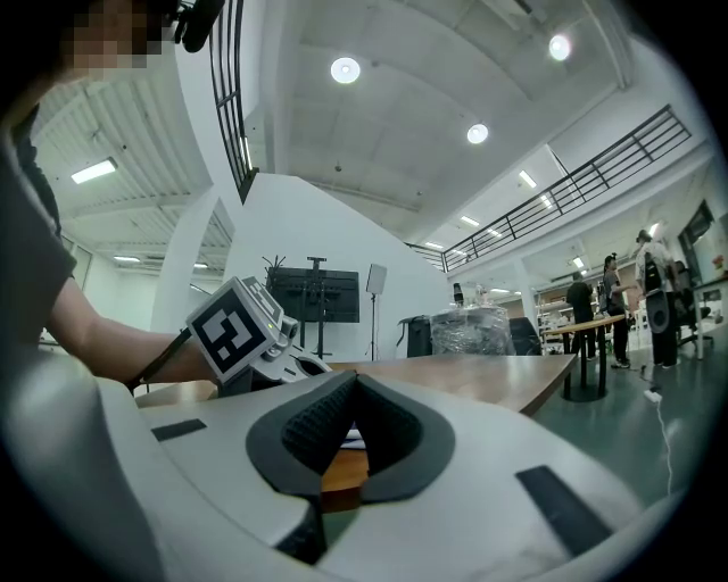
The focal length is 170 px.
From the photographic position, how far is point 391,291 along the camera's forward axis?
2746 millimetres

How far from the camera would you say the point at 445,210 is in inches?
219.13

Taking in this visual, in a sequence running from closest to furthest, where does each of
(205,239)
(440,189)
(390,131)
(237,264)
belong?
1. (237,264)
2. (205,239)
3. (390,131)
4. (440,189)

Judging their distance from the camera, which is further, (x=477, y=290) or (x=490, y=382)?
(x=477, y=290)

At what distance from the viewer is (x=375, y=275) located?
220.1 cm

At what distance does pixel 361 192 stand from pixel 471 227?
460.9 cm

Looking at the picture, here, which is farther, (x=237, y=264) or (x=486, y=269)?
(x=486, y=269)

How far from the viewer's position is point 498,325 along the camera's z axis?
1.14m

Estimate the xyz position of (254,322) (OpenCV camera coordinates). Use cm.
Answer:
(-8.4, 2.7, 12.2)

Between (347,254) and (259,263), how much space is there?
1.30 m

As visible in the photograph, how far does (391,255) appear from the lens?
293.2 centimetres

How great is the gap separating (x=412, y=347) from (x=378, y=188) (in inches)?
209.32

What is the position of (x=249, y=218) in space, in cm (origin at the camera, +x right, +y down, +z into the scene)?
(-169.9, -106.7, 227.9)

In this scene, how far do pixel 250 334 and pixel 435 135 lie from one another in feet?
18.36

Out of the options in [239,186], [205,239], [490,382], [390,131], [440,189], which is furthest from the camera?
[440,189]

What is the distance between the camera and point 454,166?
160.94 inches

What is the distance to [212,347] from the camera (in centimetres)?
11.0

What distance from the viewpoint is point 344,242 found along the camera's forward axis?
2684 mm

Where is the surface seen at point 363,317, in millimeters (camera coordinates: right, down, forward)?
(47, 431, 2459)

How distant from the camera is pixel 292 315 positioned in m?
1.88

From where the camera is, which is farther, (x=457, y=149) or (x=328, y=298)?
(x=457, y=149)

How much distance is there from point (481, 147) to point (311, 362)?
594.9cm

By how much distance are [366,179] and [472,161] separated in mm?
3277
